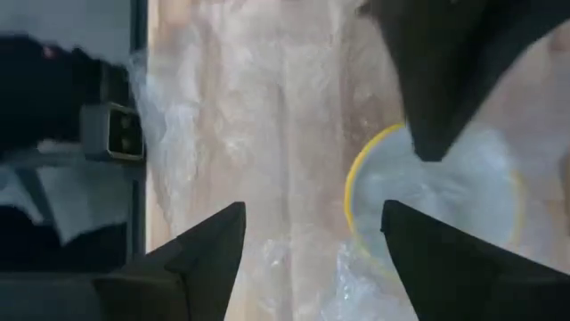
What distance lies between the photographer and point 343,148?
26.7 cm

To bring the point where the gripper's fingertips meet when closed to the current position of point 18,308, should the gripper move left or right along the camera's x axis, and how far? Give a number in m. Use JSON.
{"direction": "left", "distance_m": 0.044}

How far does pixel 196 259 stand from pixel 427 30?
0.12 m

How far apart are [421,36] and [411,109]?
1.29 inches

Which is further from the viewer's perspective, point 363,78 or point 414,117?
point 363,78

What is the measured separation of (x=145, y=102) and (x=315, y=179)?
0.625 feet

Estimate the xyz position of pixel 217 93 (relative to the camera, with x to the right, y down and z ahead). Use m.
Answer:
(-0.067, -0.068, 0.286)

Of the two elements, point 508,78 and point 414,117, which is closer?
point 414,117

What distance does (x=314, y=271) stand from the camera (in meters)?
0.26

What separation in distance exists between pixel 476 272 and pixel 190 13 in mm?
323

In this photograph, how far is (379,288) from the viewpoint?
247 millimetres

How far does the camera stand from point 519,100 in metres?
0.25

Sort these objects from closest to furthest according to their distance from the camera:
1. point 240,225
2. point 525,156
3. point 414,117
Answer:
point 240,225
point 414,117
point 525,156

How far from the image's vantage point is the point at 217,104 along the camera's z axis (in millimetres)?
286

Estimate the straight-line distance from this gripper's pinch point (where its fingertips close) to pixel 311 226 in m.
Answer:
0.16

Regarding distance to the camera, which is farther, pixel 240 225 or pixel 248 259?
pixel 248 259

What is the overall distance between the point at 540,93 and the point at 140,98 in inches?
14.61

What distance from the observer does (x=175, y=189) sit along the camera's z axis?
0.28 metres

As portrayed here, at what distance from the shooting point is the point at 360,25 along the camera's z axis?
0.27m

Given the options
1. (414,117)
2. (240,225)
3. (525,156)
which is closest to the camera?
(240,225)

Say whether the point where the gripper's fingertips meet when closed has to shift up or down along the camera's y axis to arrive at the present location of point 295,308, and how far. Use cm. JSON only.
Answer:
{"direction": "down", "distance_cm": 11.1}

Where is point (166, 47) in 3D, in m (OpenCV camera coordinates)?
(-0.123, -0.118, 0.297)

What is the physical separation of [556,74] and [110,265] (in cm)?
44.3

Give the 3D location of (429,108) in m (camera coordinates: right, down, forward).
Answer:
(0.068, -0.025, 0.135)

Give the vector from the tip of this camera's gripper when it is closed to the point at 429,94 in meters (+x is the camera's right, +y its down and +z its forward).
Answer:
(0.056, -0.049, 0.023)

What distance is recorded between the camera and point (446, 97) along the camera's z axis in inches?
5.16

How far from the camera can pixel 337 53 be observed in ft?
0.89
